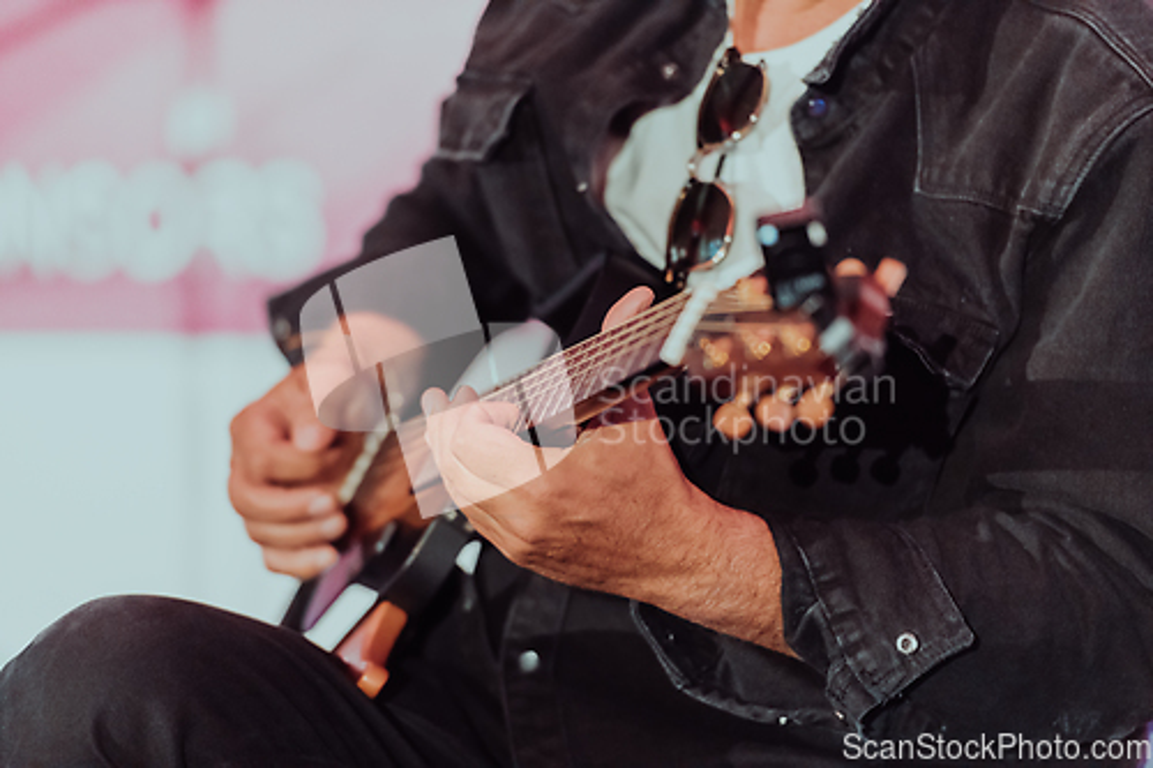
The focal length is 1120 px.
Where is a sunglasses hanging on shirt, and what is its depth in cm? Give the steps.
Position in the image: (711, 197)
Endpoints: (679, 289), (739, 54)
Apparent size = √((739 - 679)² + (289 - 54)²) = 243 px
Real size ≈ 14.5 cm
Distance = focal length × real size / apparent size = 1120 × 14.5 / 243 = 66.8 cm
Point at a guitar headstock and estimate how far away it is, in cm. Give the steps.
Position in the image: (792, 330)
Endpoints: (718, 427), (847, 261)
Apparent size = √((847 - 718)² + (427 - 261)²) = 210 px
Real size ≈ 10.9 cm
Distance = focal length × real size / apparent size = 1120 × 10.9 / 210 = 58.1 cm
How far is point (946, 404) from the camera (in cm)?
62.5
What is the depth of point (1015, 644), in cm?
53.5
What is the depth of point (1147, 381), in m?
0.541
